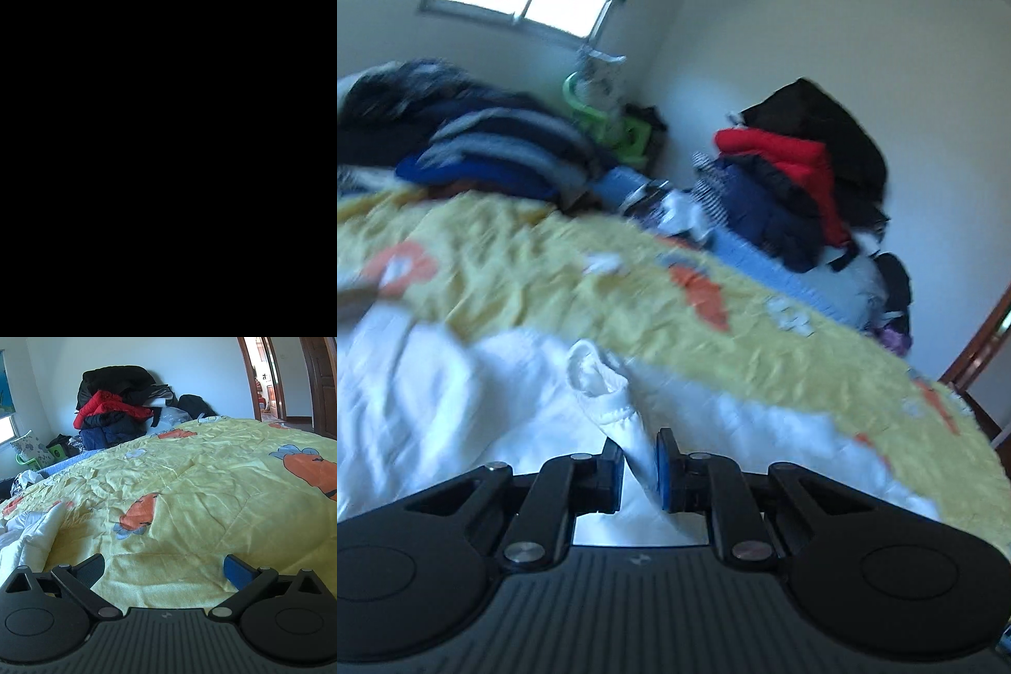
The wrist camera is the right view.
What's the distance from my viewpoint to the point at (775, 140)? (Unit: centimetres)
143.1 cm.
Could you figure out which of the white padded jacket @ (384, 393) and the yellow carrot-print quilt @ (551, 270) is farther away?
The yellow carrot-print quilt.
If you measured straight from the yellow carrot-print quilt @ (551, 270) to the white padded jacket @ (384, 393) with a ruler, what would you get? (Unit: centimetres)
26.4 cm.
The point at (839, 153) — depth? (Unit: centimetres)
139.7 cm.
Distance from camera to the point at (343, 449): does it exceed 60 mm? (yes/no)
Yes.
